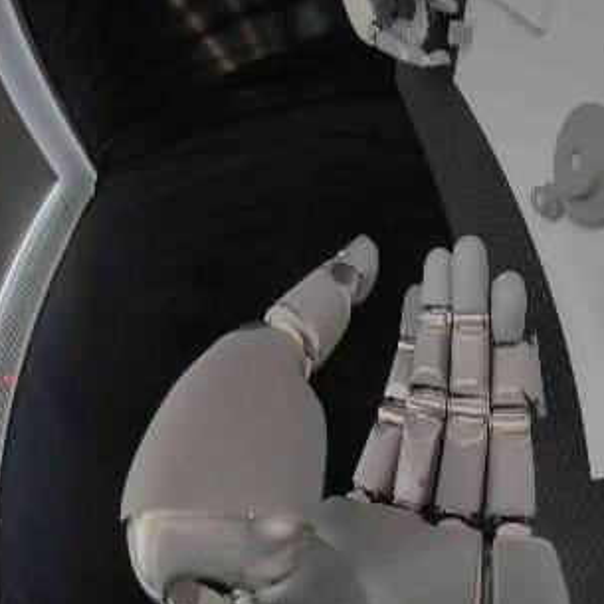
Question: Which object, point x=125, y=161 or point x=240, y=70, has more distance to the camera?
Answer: Point x=125, y=161.

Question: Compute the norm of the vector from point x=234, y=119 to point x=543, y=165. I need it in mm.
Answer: Around 1434 mm.

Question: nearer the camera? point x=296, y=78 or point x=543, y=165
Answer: Point x=543, y=165.

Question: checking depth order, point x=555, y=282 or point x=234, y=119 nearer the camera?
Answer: Point x=555, y=282.

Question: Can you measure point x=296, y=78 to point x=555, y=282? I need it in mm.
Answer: Around 1440 mm.

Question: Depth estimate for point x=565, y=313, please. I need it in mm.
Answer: Around 138 mm.

